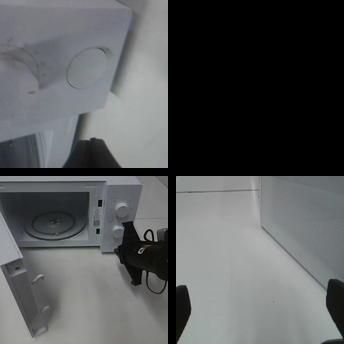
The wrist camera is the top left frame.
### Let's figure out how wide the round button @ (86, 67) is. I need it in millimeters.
36 mm.

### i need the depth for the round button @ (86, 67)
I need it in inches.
7.1 in.

